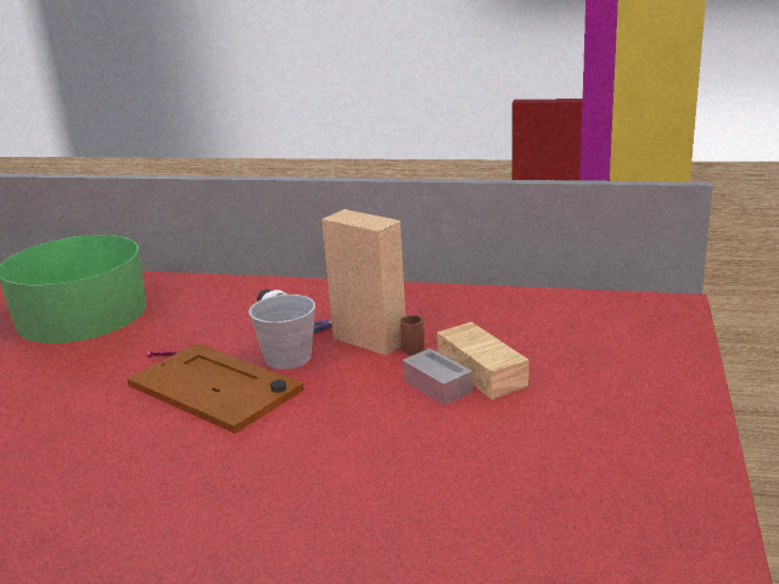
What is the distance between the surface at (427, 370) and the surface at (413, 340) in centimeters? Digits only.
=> 9.8
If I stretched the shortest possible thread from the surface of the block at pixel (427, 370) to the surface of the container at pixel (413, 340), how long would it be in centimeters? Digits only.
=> 4.2
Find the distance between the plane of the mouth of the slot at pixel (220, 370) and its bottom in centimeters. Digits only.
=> 0.5
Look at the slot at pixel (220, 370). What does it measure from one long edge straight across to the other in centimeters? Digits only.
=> 2.8
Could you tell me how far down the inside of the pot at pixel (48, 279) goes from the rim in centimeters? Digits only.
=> 9.3
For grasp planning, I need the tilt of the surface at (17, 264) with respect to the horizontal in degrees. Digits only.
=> 88
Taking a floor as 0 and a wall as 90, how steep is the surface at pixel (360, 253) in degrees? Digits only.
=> 90
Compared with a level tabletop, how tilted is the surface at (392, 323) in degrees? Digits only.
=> 90
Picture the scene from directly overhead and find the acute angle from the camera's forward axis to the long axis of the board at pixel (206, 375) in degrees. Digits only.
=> 50
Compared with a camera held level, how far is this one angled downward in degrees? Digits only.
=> 24
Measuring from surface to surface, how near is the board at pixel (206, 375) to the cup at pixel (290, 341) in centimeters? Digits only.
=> 1.8
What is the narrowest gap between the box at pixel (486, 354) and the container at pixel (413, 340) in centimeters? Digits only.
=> 2.7
